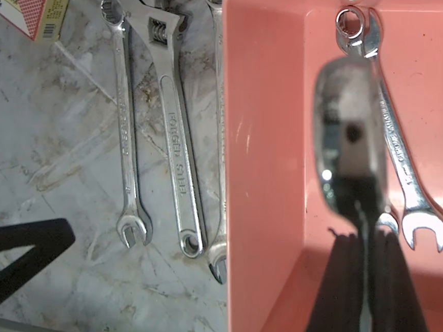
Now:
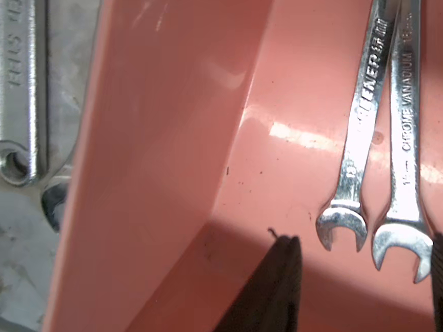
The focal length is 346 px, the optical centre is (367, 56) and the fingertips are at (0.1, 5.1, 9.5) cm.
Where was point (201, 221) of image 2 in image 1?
[299, 248]
